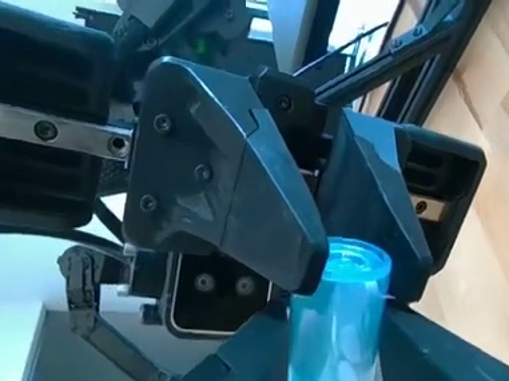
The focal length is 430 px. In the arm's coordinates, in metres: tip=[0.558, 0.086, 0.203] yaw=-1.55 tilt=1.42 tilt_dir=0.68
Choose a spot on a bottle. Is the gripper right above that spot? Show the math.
Bottle: at (329, 361)
Going straight down, the gripper lands: right of the image
Offset right in the image ≈ 0.007 m (as if seen from straight overhead; perspective puts the point's pixel left of the landing spot)
Offset up in the image ≈ -0.013 m
Image right, in the arm's axes = (cos(yaw), sin(yaw)) = (cos(-1.55), sin(-1.55)) = (0.021, -1.000)
Image up, in the arm's axes = (-sin(yaw), cos(yaw)) = (1.000, 0.021)
Move = offset right · image right + offset up · image up = 0.007 · (0.021, -1.000) + (-0.013) · (1.000, 0.021) = (-0.013, -0.007) m
Goal = tip + move = (0.558, 0.086) + (-0.013, -0.007) = (0.545, 0.079) m
Distance to move = √((-0.013)² + (-0.007)²) = 0.015 m
Lined up (within 0.02 m)? 0.015 < 0.02, so yes
